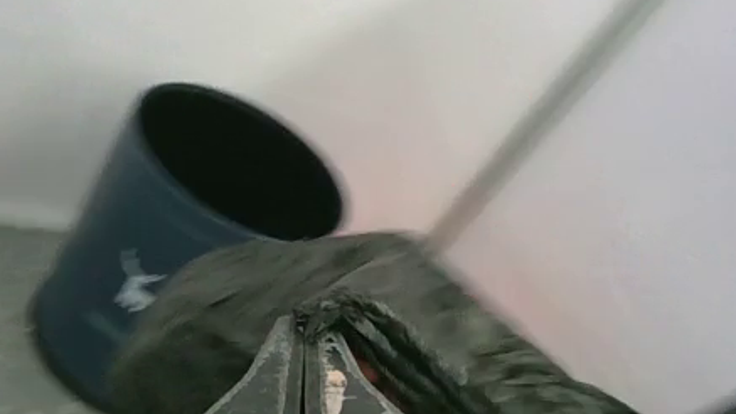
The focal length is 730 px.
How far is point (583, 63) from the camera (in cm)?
102.1
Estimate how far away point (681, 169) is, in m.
0.913
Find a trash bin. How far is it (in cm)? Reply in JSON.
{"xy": [216, 180], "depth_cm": 78.6}
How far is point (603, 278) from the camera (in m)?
0.981
